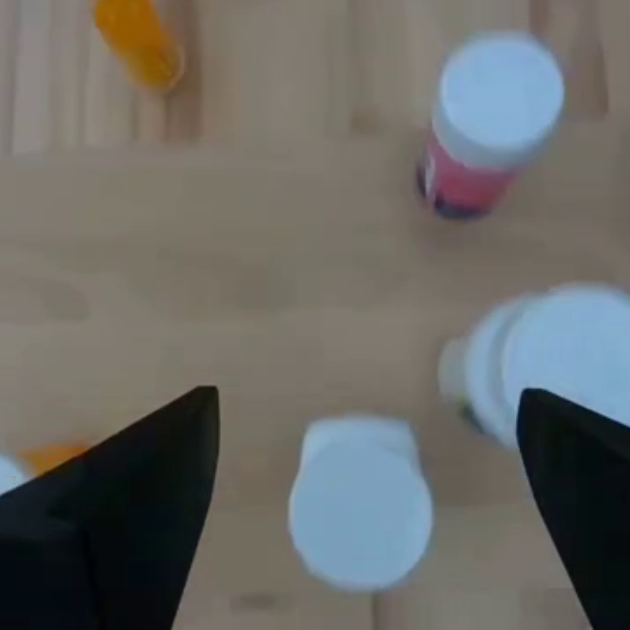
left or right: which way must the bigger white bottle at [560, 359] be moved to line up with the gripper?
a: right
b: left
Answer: b: left
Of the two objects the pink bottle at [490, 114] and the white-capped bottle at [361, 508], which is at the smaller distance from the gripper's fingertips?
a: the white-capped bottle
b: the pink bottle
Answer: a: the white-capped bottle
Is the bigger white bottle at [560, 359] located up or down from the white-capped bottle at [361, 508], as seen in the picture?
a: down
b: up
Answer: b: up
